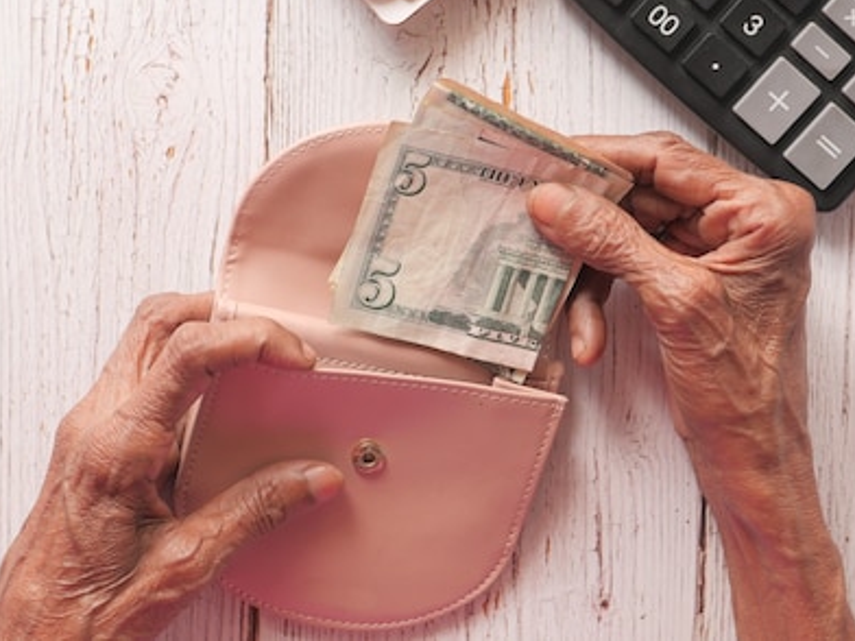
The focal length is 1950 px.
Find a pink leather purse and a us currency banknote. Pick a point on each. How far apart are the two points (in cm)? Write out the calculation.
Pink leather purse: at (358, 419), depth ≈ 60.0 cm
Us currency banknote: at (463, 232), depth ≈ 59.2 cm
Offset in the image plane ≈ 6.6 cm
Depth offset = 60.0 - 59.2 = 0.8 cm
Distance = √(offset in the image plane² + depth offset²) = √(6.6² + 0.8²) = 6.6 cm
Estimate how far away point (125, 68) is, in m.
0.623
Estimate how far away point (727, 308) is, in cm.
58.4
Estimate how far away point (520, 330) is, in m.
0.599
